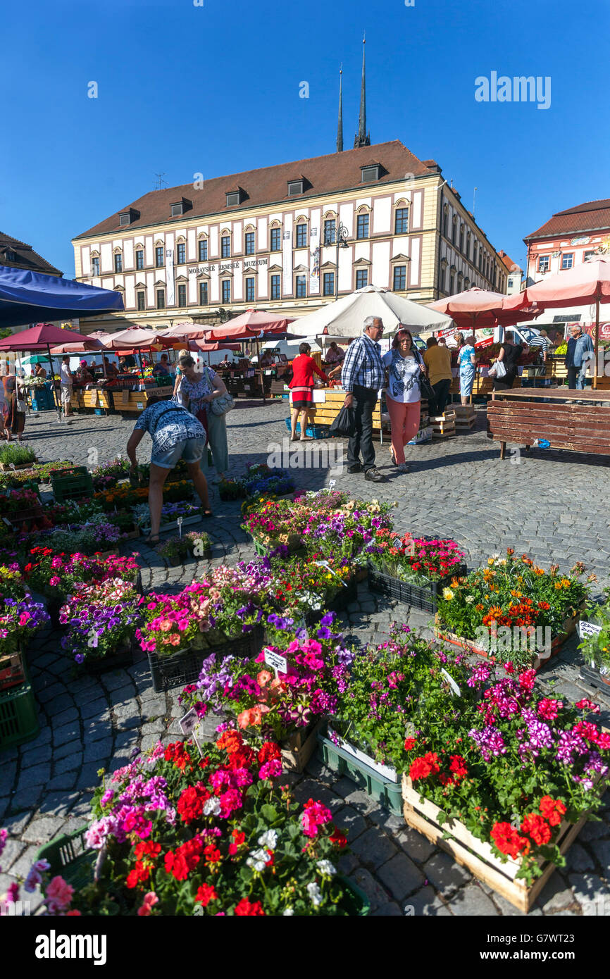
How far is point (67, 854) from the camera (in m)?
1.99
